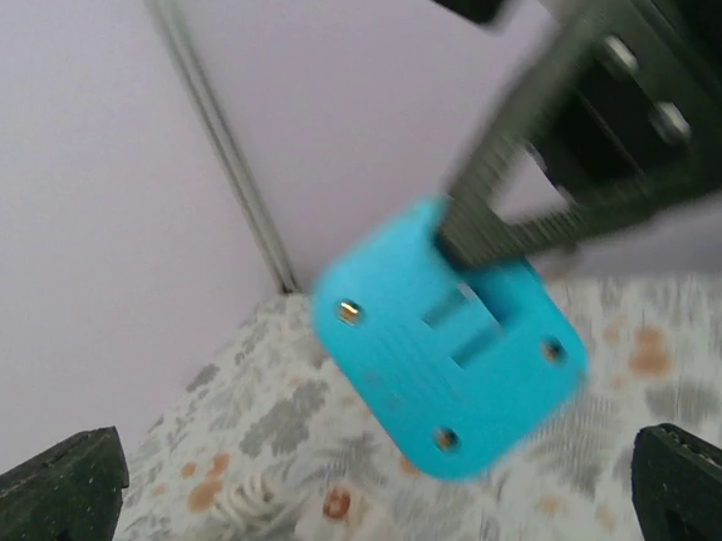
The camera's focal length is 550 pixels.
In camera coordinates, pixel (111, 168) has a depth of 68.4 cm.
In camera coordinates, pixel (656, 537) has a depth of 8.7 cm.
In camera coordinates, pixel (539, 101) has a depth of 13.3 cm.
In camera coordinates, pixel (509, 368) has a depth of 13.8 cm.
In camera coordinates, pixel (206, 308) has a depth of 82.4 cm.
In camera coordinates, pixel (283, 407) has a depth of 67.4 cm.
